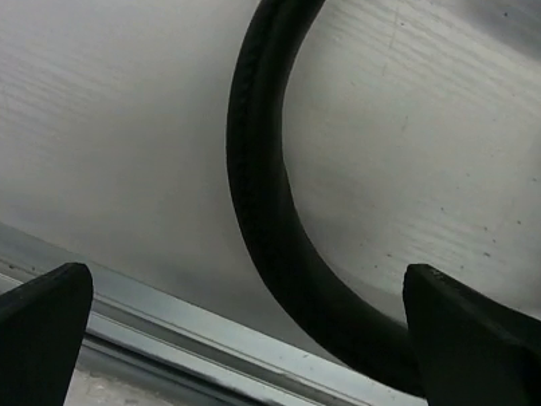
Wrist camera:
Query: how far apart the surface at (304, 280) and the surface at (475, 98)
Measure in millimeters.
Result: about 85 millimeters
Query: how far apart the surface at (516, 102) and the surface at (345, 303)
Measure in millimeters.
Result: about 90 millimeters
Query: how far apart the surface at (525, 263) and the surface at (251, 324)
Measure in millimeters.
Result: about 105 millimeters
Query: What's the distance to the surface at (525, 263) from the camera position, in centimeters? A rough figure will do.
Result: about 19 centimeters
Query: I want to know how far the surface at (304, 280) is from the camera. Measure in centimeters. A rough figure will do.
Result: about 17 centimeters
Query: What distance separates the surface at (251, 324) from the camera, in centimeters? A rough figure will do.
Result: about 20 centimeters
